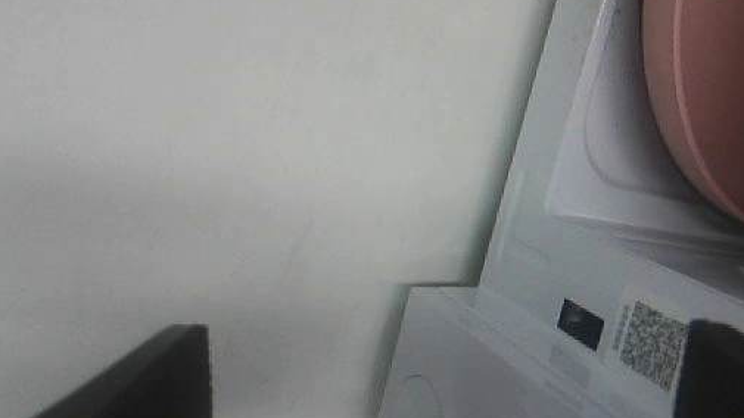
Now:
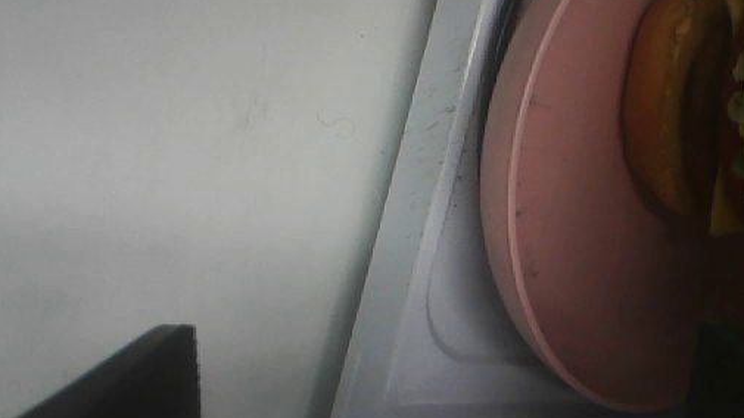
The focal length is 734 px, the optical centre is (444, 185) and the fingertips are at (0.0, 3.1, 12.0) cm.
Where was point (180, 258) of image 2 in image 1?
[372, 80]
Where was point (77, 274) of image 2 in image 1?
[294, 84]
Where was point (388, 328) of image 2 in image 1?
[549, 148]
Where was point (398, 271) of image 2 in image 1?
[559, 96]
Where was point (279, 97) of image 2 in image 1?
out of view
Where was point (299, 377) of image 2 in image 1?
[463, 204]
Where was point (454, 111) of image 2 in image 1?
out of view
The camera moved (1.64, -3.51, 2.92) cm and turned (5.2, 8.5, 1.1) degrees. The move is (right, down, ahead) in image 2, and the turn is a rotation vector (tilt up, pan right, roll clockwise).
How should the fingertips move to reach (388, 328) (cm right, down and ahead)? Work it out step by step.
Match in image 1: (549, 148)
Lens distortion: small
Corrected for the turn = (549, 148) rotated by (-5.2, -8.5, -1.1) degrees = (439, 214)
Parallax in y = 214 − 328 = -114 px
Pixels from centre = 214 − 185 = 29 px
Depth = (focal length × move down − pixels from centre × move ahead) ÷ parallax = (734 × (-3.51) − 29 × 2.92) ÷ (-114) = (-2576.34 − 84.68) ÷ (-114) = -2661.02 ÷ (-114) = 23.3 cm
Right of the camera = (x − centre x) × depth ÷ focal length = (388 − 444) × 23.3 ÷ 734 = -1.8 cm
Down from the camera = (y − centre y) × depth ÷ focal length = (328 − 185) × 23.3 ÷ 734 = 4.5 cm
Offset = (right, down, depth) − fingertips = (-1.8, 4.5, 23.3) − (0.0, 3.1, 12.0) = (-1.8, 1.4, 11.3) cm
Between the fingers? no
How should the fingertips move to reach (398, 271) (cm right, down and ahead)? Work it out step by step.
Match in image 1: (559, 96)
Lens distortion: small
Corrected for the turn = (559, 96) rotated by (-5.2, -8.5, -1.1) degrees = (448, 163)
Parallax in y = 163 − 271 = -108 px
Pixels from centre = 163 − 185 = -22 px
Depth = (focal length × move down − pixels from centre × move ahead) ÷ parallax = (734 × (-3.51) − (-22) × 2.92) ÷ (-108) = (-2576.34 − (-64.24)) ÷ (-108) = -2512.1 ÷ (-108) = 23.3 cm
Right of the camera = (x − centre x) × depth ÷ focal length = (398 − 444) × 23.3 ÷ 734 = -1.5 cm
Down from the camera = (y − centre y) × depth ÷ focal length = (271 − 185) × 23.3 ÷ 734 = 2.7 cm
Offset = (right, down, depth) − fingertips = (-1.5, 2.7, 23.3) − (0.0, 3.1, 12.0) = (-1.5, -0.4, 11.3) cm
Between the fingers? no
